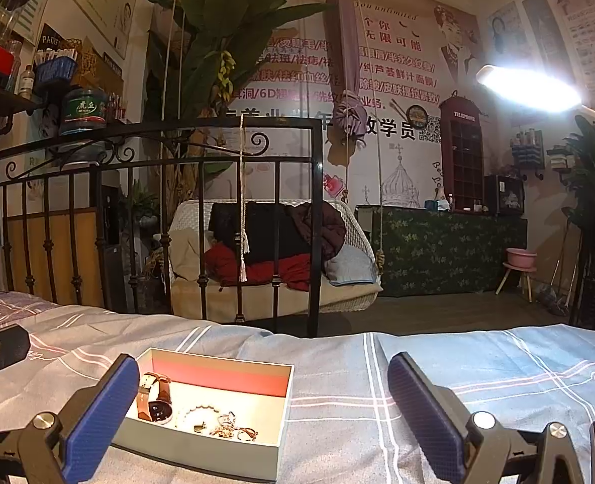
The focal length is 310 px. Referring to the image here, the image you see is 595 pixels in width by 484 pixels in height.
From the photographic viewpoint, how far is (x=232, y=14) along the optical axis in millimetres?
1578

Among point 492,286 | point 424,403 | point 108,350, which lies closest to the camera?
point 424,403

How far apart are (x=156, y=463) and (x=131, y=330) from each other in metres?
0.332

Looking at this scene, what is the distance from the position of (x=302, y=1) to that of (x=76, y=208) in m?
2.983

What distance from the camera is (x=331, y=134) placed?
2.626 meters

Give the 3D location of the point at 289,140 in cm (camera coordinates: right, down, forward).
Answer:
(-5.5, -90.9, 266.5)

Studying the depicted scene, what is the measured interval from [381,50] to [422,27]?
30.09 inches

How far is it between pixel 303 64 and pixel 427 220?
5.851ft

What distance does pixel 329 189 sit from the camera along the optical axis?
2.703 metres

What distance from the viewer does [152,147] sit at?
228.0 centimetres

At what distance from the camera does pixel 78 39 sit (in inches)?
40.86

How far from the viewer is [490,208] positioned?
8.914 ft

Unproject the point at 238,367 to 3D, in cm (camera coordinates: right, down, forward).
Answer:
(-7.2, 15.7, 36.0)

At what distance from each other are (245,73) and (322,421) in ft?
8.419

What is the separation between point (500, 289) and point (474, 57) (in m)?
2.694

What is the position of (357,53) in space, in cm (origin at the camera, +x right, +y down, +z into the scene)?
(56.2, -164.5, 232.0)

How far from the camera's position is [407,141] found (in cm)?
279.2

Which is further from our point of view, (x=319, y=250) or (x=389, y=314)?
(x=389, y=314)

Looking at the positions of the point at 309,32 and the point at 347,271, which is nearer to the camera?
the point at 347,271

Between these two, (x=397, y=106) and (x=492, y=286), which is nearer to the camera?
(x=492, y=286)

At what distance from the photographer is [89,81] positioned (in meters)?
1.157

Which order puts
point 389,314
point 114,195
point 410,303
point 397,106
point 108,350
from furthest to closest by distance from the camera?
1. point 397,106
2. point 410,303
3. point 389,314
4. point 114,195
5. point 108,350

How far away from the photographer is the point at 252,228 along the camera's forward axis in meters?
1.668
